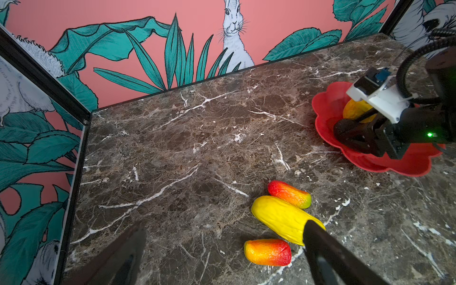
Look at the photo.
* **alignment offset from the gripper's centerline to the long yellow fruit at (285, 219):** 0.107 m to the right, 0.150 m down
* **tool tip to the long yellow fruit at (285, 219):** 0.222 m
